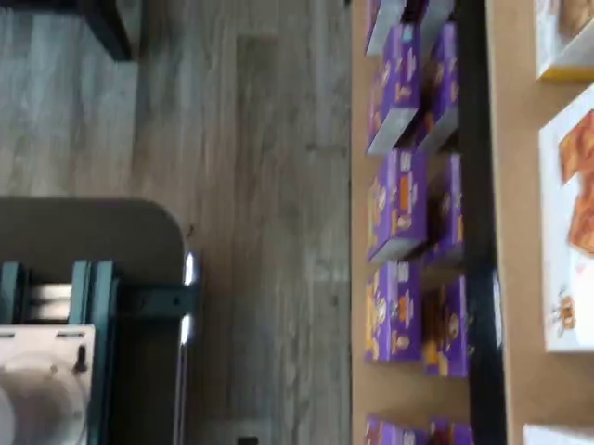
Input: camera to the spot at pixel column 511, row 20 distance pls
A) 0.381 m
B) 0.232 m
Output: A)
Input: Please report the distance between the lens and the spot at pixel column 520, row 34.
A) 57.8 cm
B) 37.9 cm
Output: B)
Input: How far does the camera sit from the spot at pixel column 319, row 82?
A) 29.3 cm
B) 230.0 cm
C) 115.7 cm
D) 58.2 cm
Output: C)
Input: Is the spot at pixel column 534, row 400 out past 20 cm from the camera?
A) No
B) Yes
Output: B)
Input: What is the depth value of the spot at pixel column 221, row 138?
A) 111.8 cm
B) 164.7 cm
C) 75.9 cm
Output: A)
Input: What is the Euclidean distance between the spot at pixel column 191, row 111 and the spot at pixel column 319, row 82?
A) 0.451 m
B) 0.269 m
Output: B)
